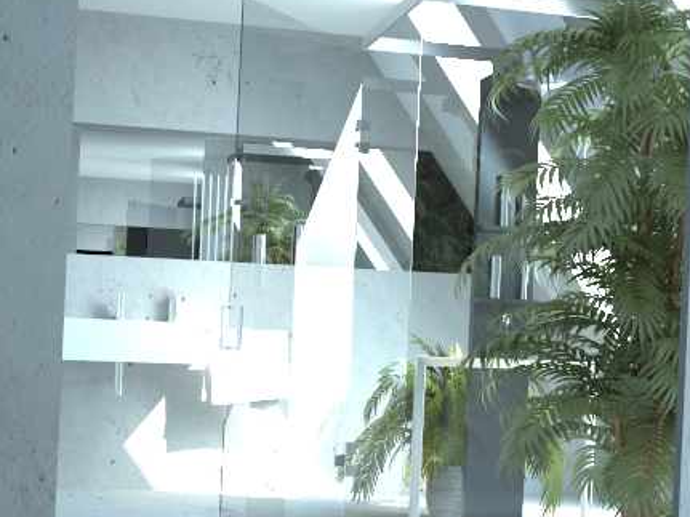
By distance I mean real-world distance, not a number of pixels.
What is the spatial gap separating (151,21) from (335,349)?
2.06ft

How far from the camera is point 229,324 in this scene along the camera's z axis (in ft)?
7.94

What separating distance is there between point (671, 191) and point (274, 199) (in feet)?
2.39

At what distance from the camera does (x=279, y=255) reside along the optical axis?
7.99ft

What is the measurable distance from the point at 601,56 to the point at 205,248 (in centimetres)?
79

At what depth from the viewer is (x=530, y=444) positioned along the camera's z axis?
2.51m

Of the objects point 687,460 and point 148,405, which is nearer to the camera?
point 148,405

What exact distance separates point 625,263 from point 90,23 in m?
1.02

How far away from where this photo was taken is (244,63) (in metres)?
2.44

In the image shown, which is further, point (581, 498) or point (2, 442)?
point (581, 498)

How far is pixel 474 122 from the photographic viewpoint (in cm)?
251

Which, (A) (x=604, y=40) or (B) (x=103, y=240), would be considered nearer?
(B) (x=103, y=240)

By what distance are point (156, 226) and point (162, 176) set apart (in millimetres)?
83

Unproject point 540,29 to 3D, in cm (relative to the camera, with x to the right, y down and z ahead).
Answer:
(35, -41, 253)

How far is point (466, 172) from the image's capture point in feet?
8.21

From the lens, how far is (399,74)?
2.48 m

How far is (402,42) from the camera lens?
8.16 feet

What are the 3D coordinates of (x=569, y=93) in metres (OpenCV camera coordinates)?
(0.40, -0.30, 2.54)

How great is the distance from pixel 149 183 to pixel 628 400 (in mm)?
932

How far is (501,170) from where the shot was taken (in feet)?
8.24

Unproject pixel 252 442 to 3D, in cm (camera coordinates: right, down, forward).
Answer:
(-16, 31, 242)
